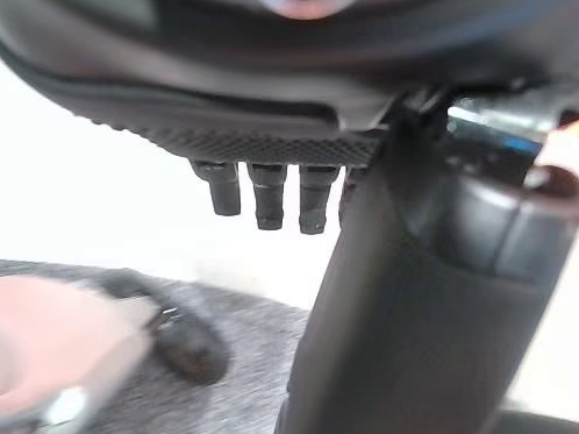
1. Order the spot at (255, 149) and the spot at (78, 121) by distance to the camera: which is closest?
spot at (255, 149)
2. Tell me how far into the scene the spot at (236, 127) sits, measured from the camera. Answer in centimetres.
6.7
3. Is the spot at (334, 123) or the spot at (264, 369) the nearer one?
spot at (334, 123)
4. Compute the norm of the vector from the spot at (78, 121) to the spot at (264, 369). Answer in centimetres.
40.3
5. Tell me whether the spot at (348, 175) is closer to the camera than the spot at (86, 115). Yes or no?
no
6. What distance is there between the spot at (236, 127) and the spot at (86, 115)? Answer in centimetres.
2.7
